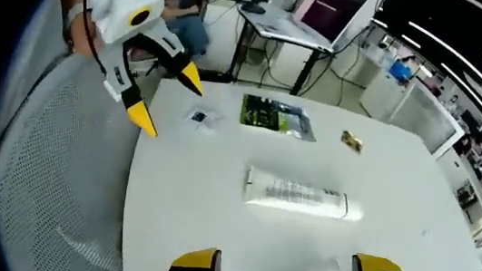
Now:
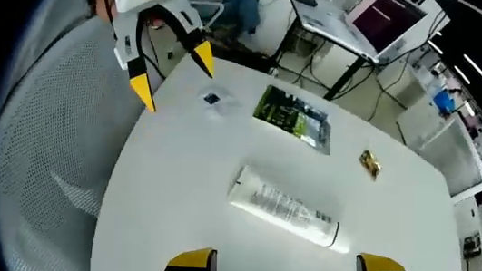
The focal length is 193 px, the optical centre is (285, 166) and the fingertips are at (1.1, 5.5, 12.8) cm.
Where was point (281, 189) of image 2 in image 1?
[289, 178]
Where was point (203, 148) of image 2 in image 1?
[207, 161]
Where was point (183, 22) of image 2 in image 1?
[167, 47]
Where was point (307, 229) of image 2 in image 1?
[321, 206]
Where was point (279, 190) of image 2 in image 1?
[287, 180]
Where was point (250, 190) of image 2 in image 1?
[263, 186]
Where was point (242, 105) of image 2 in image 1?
[228, 117]
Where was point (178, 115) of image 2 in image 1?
[173, 138]
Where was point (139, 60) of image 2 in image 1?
[132, 89]
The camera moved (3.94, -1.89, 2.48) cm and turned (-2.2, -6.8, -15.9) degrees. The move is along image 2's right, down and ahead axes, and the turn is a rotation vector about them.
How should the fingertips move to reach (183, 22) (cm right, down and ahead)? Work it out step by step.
Same point in image 1: (167, 47)
Lens distortion: too large to triangulate
Depth by eye ~ 15.4 cm
Right of the camera ~ -12.0 cm
Down from the camera ~ -17.0 cm
From the fingertips = (right, down, depth) - fingertips = (-12.0, -17.0, 15.4) - (1.1, 5.5, 12.8) = (-13.1, -22.5, 2.6) cm
Is that point where the fingertips would close? no
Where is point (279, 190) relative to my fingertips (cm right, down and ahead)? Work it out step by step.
Same point in image 1: (287, 180)
Lens distortion: small
Corrected for the turn = (287, 180) rotated by (2.2, 6.8, 15.9) degrees = (307, 176)
Shift in x = 307 - 279 = 28 px
Pixels from centre = 307 - 285 = 22 px
Depth = (focal length * move right - pixels from centre * move ahead) / shift = (193 * 3.94 - 22 * 2.48) / 28 = (760.42 - 54.56) / 28 = 705.86 / 28 = 25.2 cm
Right of the camera ~ -0.9 cm
Down from the camera ~ 3.3 cm
From the fingertips = (right, down, depth) - fingertips = (-0.9, 3.3, 25.2) - (1.1, 5.5, 12.8) = (-2.0, -2.2, 12.4) cm
Is that point where the fingertips would close? no
